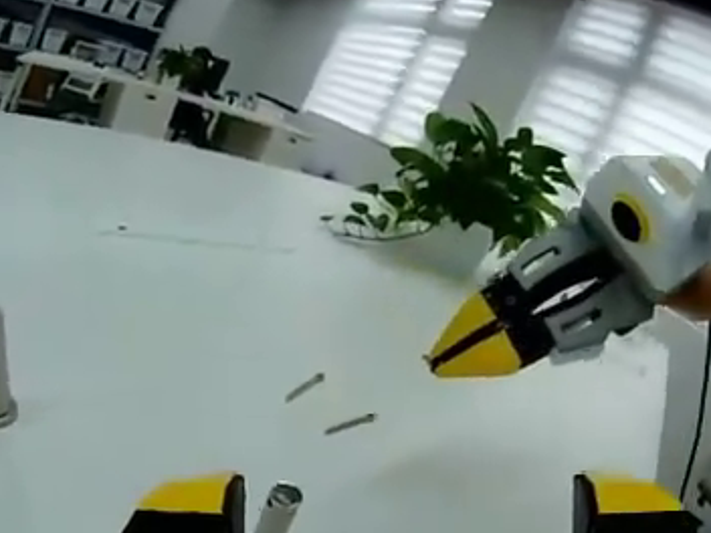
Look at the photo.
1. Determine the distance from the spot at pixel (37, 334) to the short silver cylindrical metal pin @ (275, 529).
Around 0.22 m.
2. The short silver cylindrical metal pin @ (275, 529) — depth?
Around 0.15 m.
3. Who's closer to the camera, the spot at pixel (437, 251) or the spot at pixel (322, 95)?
The spot at pixel (437, 251).
